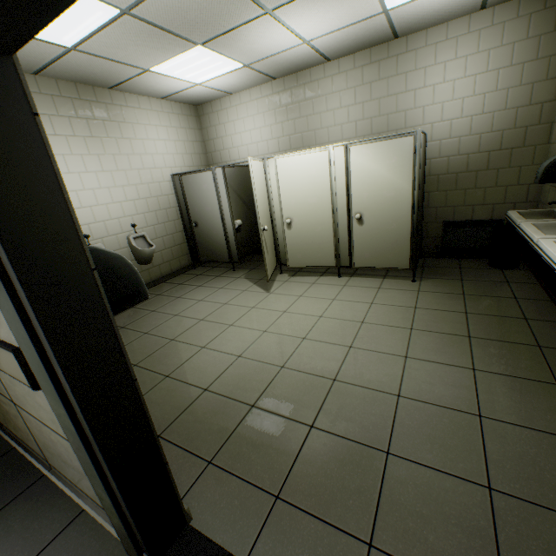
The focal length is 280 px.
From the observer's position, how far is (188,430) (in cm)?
205

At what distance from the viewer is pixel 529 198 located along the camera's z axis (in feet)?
13.0

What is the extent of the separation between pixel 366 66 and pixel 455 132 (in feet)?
5.61

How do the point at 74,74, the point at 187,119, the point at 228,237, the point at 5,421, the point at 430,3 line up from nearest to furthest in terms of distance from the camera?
the point at 5,421
the point at 430,3
the point at 74,74
the point at 228,237
the point at 187,119

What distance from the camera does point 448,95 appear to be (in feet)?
13.1

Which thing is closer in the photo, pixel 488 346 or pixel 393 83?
pixel 488 346

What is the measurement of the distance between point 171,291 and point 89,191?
1.98m

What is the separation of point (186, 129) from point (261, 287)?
12.6 ft

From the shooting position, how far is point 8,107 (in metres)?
0.77

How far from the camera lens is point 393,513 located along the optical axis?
140 cm

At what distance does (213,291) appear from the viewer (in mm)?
4680

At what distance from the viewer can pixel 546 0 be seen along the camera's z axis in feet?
10.7

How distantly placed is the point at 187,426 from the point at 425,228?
459 cm

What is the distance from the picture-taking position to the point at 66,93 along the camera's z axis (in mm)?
3939

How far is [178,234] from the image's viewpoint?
5.78 m

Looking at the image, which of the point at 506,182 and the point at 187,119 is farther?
the point at 187,119

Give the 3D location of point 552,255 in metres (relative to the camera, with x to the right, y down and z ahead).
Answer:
(1.75, -0.14, 1.77)

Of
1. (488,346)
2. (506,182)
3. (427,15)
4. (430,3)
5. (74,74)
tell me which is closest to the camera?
(488,346)

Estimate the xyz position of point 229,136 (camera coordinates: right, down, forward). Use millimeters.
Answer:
(-1022, -2993, 5895)

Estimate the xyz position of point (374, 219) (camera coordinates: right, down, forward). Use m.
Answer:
(1.37, -0.83, 3.94)

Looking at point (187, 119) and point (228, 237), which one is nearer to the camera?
point (228, 237)

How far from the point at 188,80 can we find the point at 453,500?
5785mm

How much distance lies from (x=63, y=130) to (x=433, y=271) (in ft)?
18.9
